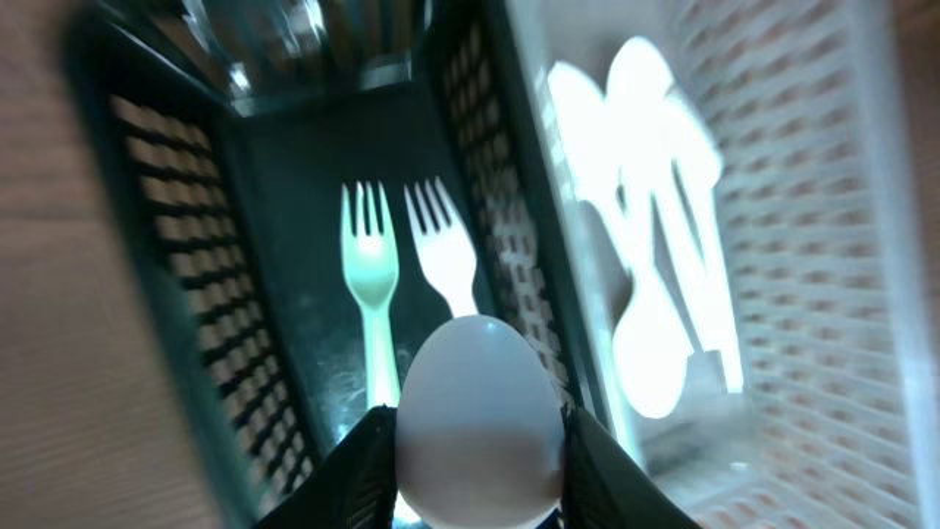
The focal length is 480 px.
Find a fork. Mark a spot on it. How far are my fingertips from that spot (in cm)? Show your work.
Where the fingertips would meet: pixel (469, 434), depth ≈ 9.5 cm
Fork: pixel (442, 243), depth ≈ 22.8 cm
Forward = object depth − fingertip depth = 22.8 − 9.5 = 13.3 cm
Right of the fingertips ≈ -1.4 cm
Down from the fingertips ≈ -4.4 cm
Total distance = √(forward² + right² + down²) = √(13.3² + (-1.4)² + (-4.4)²) = 14.1 cm
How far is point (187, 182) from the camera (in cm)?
16.8
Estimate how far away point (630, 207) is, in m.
0.240
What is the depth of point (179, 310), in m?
0.143
